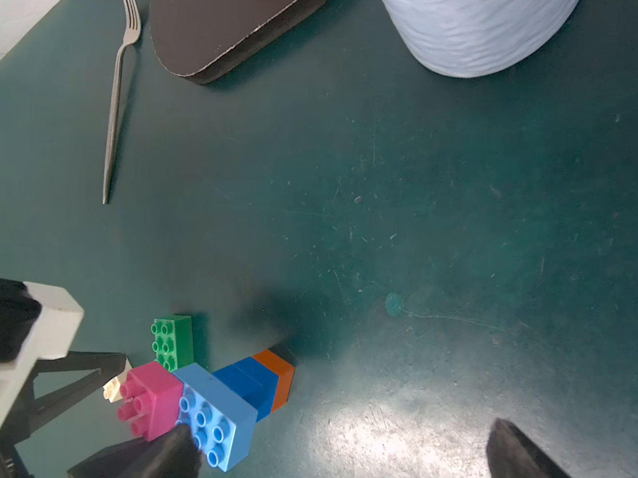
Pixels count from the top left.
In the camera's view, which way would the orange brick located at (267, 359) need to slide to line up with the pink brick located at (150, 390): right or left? Left.
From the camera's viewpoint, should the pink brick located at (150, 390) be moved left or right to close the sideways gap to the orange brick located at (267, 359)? Right.
